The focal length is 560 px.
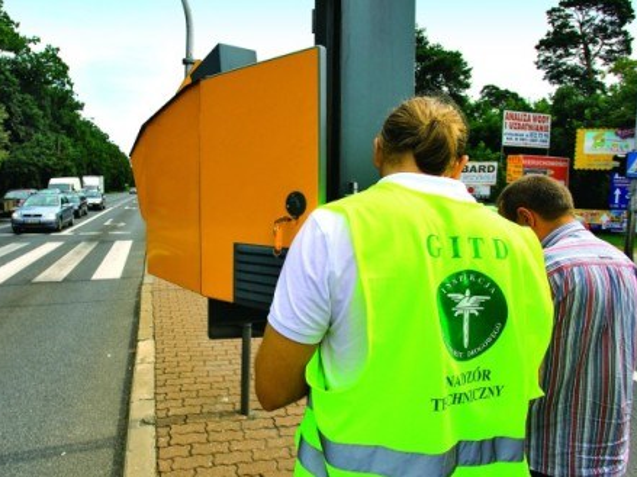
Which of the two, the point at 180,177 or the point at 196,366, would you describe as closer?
the point at 180,177

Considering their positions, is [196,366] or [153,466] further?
[196,366]

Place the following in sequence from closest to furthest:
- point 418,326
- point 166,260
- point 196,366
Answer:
point 418,326 < point 166,260 < point 196,366

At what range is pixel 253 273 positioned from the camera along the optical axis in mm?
1847

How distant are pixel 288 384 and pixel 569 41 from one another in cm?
5873

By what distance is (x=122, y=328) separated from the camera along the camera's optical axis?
7.04 m

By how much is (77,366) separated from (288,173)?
15.3ft

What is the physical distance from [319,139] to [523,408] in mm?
863

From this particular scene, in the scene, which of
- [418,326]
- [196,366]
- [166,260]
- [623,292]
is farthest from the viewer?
[196,366]

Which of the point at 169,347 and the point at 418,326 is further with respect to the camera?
the point at 169,347

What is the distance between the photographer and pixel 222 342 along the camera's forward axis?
6149 mm

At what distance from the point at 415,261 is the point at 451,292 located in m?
0.12

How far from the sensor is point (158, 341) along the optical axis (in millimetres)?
6108

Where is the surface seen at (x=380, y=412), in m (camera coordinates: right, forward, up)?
(0.13, 1.20, -0.37)

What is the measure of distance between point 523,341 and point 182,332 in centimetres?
560

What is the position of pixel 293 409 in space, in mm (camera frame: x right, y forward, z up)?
(-195, 4325, -1324)

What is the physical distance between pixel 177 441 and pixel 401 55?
9.45 ft

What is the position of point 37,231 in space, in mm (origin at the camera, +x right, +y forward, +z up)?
(-10947, 20848, 285)

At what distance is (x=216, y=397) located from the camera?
14.7ft

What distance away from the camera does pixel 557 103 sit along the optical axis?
34821mm

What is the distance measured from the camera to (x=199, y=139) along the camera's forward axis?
6.22ft

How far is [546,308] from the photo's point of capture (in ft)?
4.66

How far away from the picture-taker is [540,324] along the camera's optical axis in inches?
55.7
